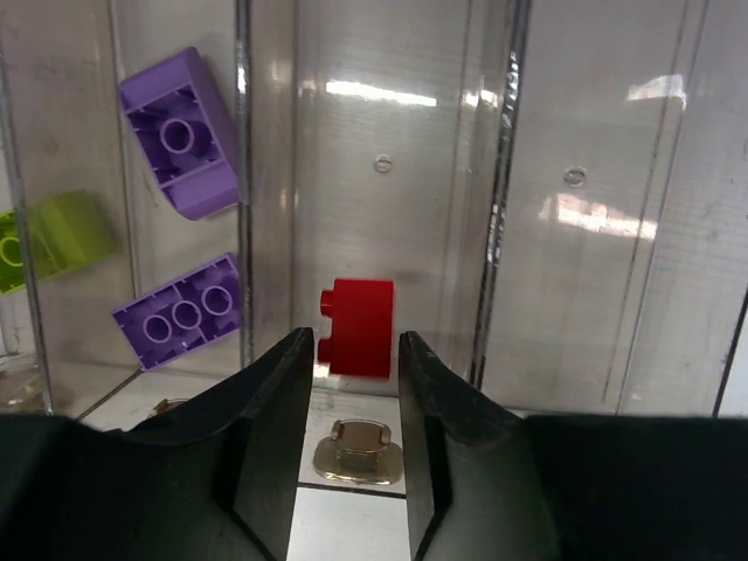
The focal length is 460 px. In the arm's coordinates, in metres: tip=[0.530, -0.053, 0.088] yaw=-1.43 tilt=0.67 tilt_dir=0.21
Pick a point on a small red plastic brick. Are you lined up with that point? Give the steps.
Small red plastic brick: at (358, 313)
Spot straight below the gripper: (354, 334)
Gap right in the picture ≈ 0.001 m
Gap up in the picture ≈ 0.007 m
Picture right, in the arm's axes = (cos(yaw), sin(yaw)) = (cos(-1.43), sin(-1.43)) = (0.140, -0.990)
Picture up, in the arm's axes = (-sin(yaw), cos(yaw)) = (0.990, 0.140)
Move = gap right × picture right + gap up × picture up = 0.001 × (0.140, -0.990) + 0.007 × (0.990, 0.140) = (0.007, 0.000) m
Target = tip + move = (0.530, -0.053) + (0.007, 0.000) = (0.537, -0.053) m
Distance to move = √(0.007² + 0.000²) = 0.007 m
Lined up (within 0.02 m)? 0.007 < 0.02, so yes
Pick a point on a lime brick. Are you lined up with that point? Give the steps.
Lime brick: at (47, 240)
Spot straight below the gripper: (354, 334)
Gap right in the picture ≈ -0.112 m
Gap up in the picture ≈ 0.030 m
Picture right, in the arm's axes = (cos(yaw), sin(yaw)) = (cos(-1.43), sin(-1.43)) = (0.140, -0.990)
Picture up, in the arm's axes = (-sin(yaw), cos(yaw)) = (0.990, 0.140)
Move = gap right × picture right + gap up × picture up = -0.112 × (0.140, -0.990) + 0.030 × (0.990, 0.140) = (0.014, 0.115) m
Target = tip + move = (0.530, -0.053) + (0.014, 0.115) = (0.544, 0.062) m
Distance to move = √(0.014² + 0.115²) = 0.116 m
Lined up (within 0.02 m)? 0.116 ≥ 0.02, so no
